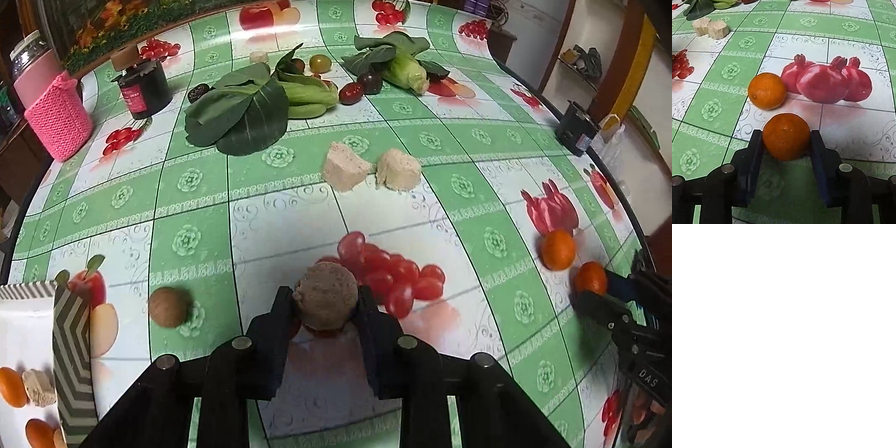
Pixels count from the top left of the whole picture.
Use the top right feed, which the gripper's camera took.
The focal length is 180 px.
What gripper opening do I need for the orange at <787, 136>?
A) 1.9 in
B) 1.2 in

B

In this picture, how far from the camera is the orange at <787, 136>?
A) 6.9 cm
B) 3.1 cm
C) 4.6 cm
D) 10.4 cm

D

